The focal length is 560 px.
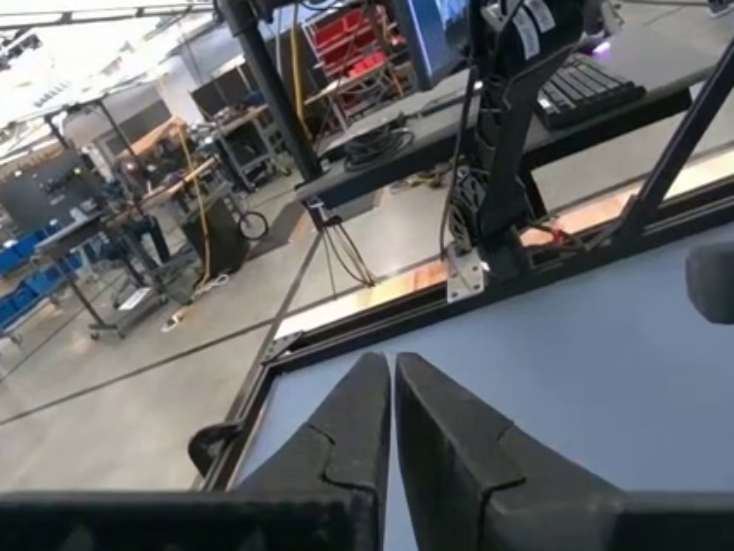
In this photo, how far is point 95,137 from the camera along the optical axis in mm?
5097

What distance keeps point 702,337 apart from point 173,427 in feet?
9.041

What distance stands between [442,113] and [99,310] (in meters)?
4.920

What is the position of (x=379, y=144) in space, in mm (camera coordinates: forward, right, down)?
(1118, 22, -261)

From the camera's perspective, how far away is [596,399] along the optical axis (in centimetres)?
50.0

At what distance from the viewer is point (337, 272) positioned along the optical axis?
365.6 centimetres

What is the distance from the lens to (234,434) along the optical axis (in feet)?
2.271

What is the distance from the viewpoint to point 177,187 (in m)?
4.971

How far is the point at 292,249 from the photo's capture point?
4532 millimetres

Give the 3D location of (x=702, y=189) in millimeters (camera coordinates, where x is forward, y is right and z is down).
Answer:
(679, 397, -103)

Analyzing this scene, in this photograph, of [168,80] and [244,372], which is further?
[168,80]

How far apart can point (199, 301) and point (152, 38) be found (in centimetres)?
268.6

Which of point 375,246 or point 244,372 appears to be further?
point 375,246

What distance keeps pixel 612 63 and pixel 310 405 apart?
0.968m

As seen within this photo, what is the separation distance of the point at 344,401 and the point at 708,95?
66.1 centimetres

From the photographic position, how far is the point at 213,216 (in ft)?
15.953

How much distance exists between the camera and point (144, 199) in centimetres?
486.8

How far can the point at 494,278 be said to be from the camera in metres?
0.719

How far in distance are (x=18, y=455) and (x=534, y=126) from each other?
3.774 m

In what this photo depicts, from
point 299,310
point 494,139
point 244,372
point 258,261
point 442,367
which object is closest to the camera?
point 494,139

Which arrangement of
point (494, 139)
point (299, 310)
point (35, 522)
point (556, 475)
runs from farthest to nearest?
point (299, 310), point (494, 139), point (556, 475), point (35, 522)

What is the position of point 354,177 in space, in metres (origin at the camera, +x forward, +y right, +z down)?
(1.108, -0.026, -0.195)
